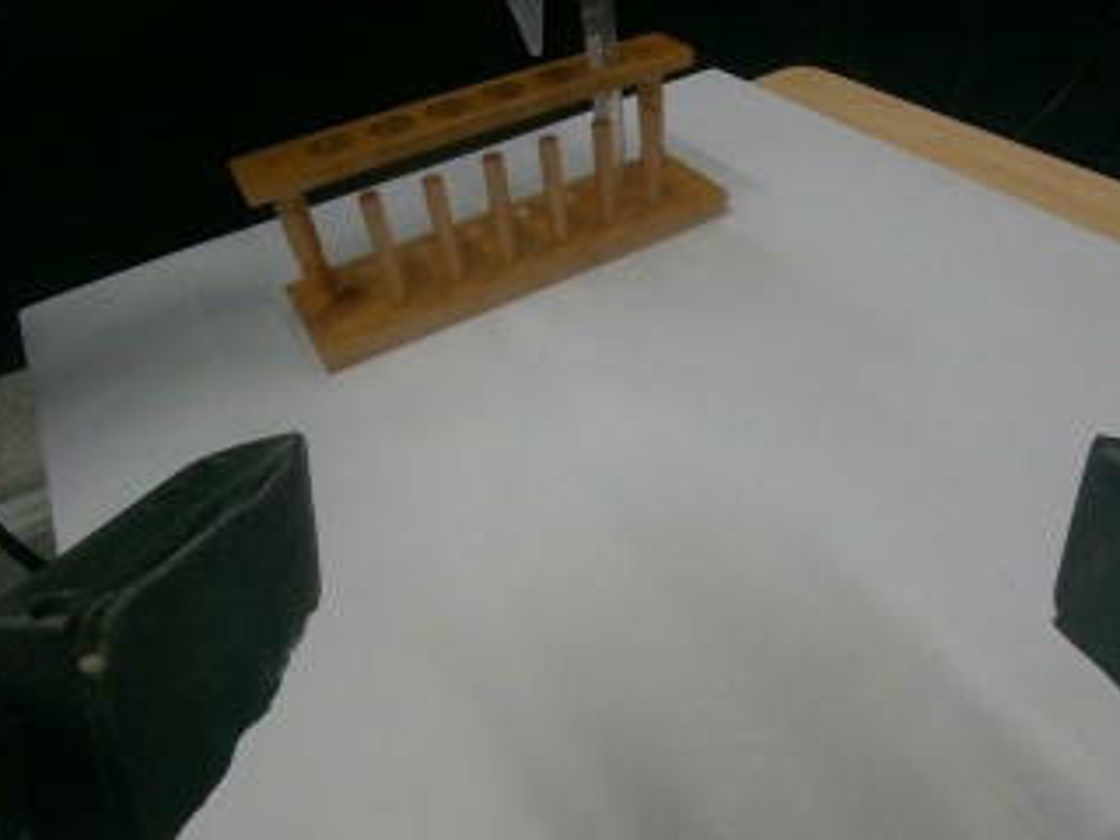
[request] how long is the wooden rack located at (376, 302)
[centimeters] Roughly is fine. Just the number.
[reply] 20
